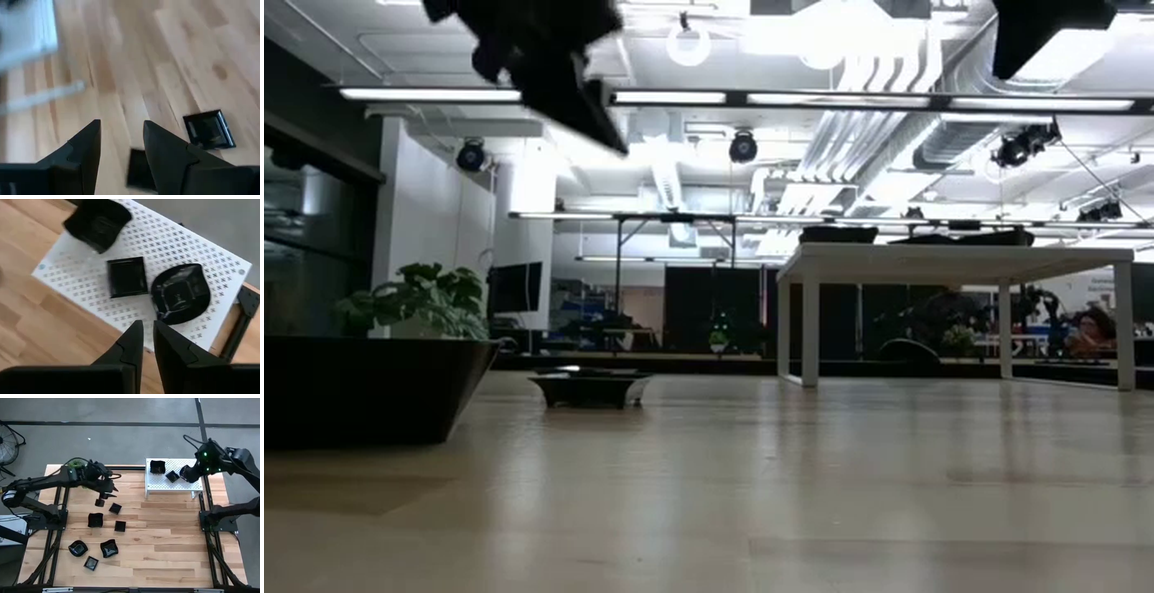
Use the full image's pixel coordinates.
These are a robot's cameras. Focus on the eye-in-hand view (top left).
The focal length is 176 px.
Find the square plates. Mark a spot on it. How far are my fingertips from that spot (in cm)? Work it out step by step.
Where the fingertips would meet: at (125, 129), depth: about 11.0 cm
Square plates: at (209, 128), depth: about 28.5 cm
Forward = object depth - fingertip depth = 28.5 - 11.0 = 17.5 cm
Right of the fingertips: about 15.4 cm
Down from the fingertips: about 3.0 cm
Straight-line distance = sqrt(forward^2 + right^2 + down^2) = sqrt(17.5^2 + 15.4^2 + 3.0^2) = 23.5 cm
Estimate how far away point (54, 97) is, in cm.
38.9
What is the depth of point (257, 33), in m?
0.34
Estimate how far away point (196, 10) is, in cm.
39.6
